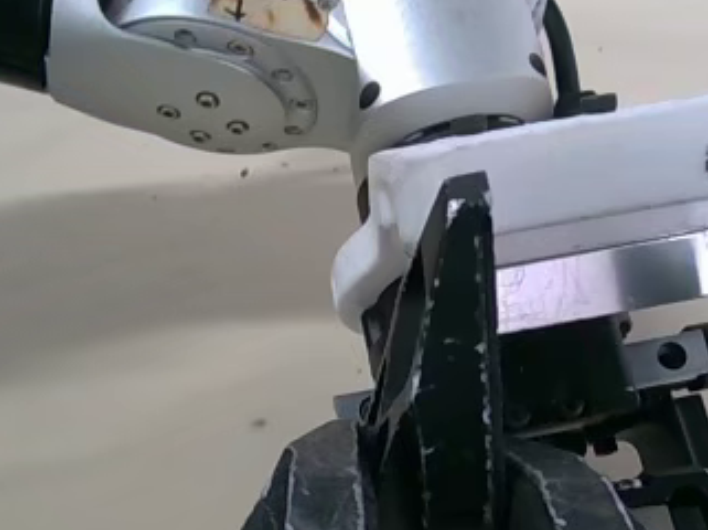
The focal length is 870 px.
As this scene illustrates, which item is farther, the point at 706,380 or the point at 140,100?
the point at 140,100

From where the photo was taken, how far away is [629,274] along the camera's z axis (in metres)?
0.111

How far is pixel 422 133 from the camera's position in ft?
0.591

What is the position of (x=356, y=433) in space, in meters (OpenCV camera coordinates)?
(0.000, 0.016, 0.084)

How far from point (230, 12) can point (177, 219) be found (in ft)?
0.287

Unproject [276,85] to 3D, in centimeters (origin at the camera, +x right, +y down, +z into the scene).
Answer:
(-1.7, -3.9, 19.9)

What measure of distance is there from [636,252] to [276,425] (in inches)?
4.72

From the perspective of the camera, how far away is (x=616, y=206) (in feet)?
0.350

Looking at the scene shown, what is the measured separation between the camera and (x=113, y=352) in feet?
0.757

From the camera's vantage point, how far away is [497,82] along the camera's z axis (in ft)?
0.572

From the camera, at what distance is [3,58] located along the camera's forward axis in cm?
20.2

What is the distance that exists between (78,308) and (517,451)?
183 mm

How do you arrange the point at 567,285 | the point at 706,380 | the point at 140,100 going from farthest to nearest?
the point at 140,100
the point at 706,380
the point at 567,285

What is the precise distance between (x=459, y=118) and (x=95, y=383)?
0.115 m

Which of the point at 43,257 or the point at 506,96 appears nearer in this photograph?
the point at 506,96

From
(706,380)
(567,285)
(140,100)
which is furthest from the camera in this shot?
(140,100)

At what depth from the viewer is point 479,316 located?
0.074m

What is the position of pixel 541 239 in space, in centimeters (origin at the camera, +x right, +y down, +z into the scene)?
(2.3, -0.3, 10.8)

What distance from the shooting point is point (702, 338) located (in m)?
0.153

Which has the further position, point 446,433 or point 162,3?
point 162,3

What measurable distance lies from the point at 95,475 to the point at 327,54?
0.360 ft

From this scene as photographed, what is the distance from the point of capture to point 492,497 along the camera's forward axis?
0.077 meters

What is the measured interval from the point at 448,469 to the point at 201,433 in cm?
14.2
